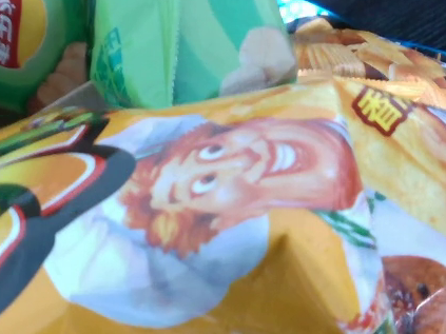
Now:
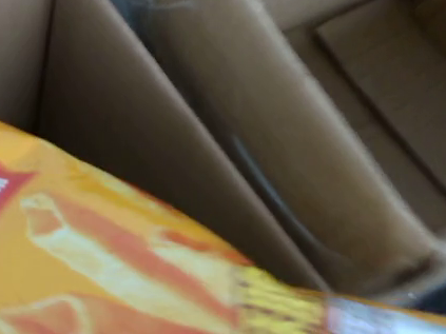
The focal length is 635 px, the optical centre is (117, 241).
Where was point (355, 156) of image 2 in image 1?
out of view
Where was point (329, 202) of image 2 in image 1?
out of view
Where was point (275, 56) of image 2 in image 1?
out of view
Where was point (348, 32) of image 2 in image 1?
out of view
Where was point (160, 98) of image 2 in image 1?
out of view
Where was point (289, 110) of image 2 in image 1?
out of view
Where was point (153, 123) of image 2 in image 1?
out of view
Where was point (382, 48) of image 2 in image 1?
out of view
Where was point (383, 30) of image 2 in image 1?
out of view
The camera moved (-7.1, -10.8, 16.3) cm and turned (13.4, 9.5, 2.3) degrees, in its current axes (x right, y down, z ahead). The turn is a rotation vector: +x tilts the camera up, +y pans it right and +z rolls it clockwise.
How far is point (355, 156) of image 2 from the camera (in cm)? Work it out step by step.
In image 1: out of view, so can't triangulate
Estimated depth ≈ 21.2 cm
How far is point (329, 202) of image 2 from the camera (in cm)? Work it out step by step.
In image 1: out of view, so can't triangulate
Estimated depth ≈ 22.7 cm
